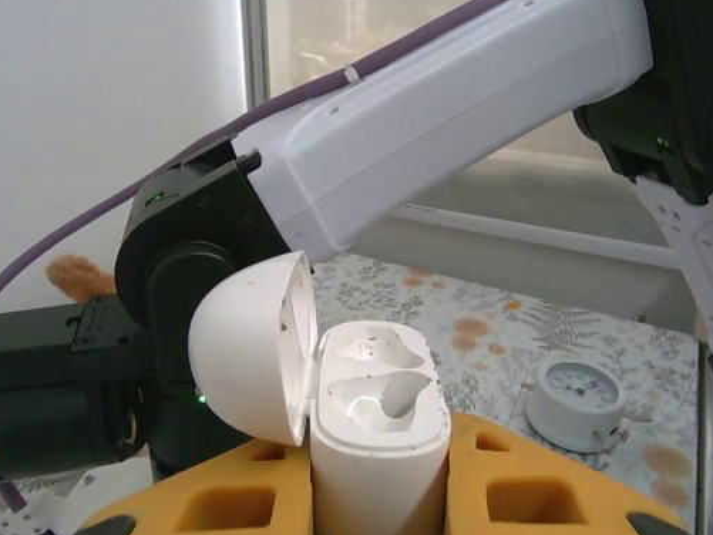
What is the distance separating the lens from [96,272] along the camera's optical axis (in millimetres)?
590

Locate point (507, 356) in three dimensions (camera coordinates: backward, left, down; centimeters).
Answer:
(-64.6, -17.4, 10.2)

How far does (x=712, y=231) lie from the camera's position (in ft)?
0.988

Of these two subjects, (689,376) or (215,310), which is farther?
(689,376)

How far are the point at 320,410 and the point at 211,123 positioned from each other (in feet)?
3.042

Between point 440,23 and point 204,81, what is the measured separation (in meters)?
0.750

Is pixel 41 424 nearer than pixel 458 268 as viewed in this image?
Yes

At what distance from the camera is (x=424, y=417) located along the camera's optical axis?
0.079m

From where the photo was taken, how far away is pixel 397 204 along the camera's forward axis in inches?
9.35

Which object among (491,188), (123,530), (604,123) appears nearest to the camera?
(123,530)

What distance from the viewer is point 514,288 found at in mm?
911

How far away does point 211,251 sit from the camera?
205mm

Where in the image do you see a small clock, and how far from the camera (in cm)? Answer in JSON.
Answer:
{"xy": [575, 400], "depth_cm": 50.8}

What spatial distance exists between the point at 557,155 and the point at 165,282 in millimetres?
725

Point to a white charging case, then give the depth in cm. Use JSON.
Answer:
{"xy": [376, 436], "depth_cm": 7.5}

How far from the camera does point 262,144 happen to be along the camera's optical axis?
22.1 cm

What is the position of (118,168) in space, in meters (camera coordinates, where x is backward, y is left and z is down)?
(-0.809, 0.344, -0.144)

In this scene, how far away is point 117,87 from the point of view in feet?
2.537

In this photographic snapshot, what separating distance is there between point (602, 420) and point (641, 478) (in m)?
0.055
